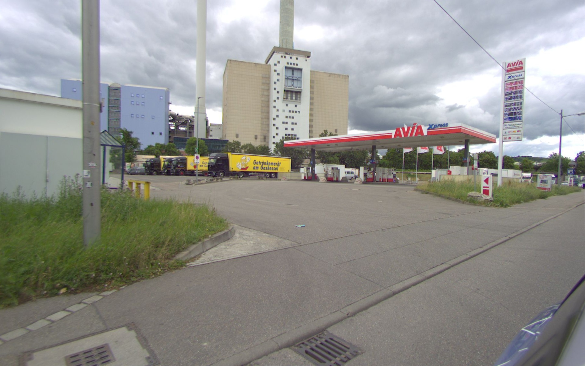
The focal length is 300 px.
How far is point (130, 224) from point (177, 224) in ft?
2.52

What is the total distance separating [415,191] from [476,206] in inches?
276

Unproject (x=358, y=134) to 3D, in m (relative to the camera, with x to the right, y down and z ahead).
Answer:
(7.81, -4.77, 33.79)

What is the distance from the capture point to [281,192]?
20.8m

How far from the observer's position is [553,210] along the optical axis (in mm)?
13785

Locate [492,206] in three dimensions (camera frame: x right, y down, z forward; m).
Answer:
(9.83, 1.26, 14.57)

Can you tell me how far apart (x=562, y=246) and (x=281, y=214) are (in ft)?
23.8

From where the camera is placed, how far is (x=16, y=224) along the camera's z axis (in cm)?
433

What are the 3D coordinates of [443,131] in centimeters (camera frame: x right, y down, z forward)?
(1378, -413, 2695)

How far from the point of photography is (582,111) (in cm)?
2920

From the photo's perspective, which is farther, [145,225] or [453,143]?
[453,143]

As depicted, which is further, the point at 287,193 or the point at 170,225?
the point at 287,193

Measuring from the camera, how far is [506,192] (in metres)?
17.2

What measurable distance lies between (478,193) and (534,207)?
2390mm

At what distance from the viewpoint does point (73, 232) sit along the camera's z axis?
409 centimetres

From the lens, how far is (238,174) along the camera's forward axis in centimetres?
5050

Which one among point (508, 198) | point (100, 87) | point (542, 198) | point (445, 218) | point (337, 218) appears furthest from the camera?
point (542, 198)

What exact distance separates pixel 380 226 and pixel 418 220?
2.02 metres

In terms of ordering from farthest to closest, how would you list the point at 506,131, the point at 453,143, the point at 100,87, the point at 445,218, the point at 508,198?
the point at 453,143 > the point at 506,131 > the point at 508,198 > the point at 445,218 > the point at 100,87

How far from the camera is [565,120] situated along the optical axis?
1187 inches

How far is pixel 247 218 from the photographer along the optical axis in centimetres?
898

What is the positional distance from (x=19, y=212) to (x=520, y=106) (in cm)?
2902

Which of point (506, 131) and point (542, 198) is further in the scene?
point (506, 131)
